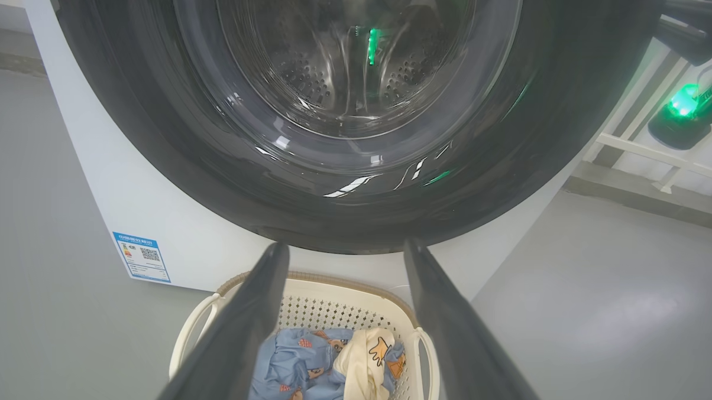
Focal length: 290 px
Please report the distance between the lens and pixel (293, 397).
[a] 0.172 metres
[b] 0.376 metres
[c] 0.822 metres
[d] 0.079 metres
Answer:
[b]
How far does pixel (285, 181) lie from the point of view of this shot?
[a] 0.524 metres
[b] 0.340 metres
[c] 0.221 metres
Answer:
[b]
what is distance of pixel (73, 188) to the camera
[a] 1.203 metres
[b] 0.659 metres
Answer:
[b]
